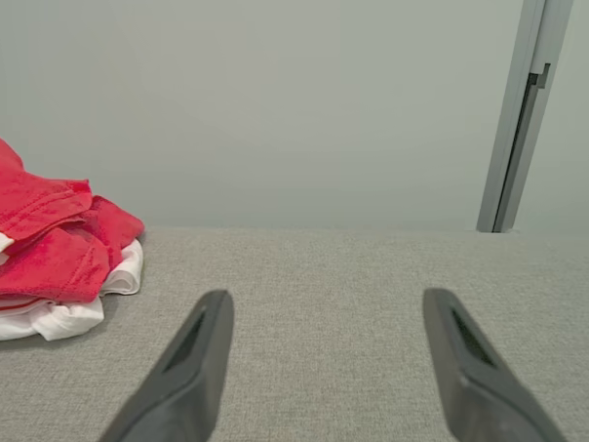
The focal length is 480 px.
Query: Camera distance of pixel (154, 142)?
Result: Maybe 72.4 cm.
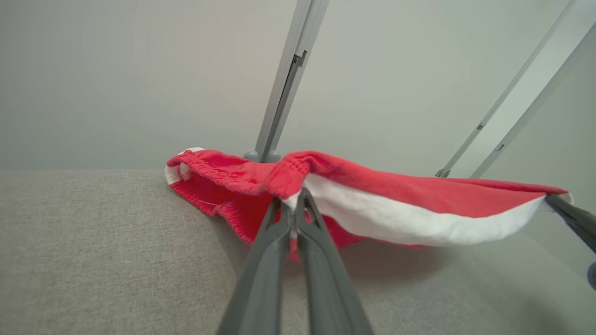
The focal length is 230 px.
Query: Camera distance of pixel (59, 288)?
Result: Maybe 12.6 cm.
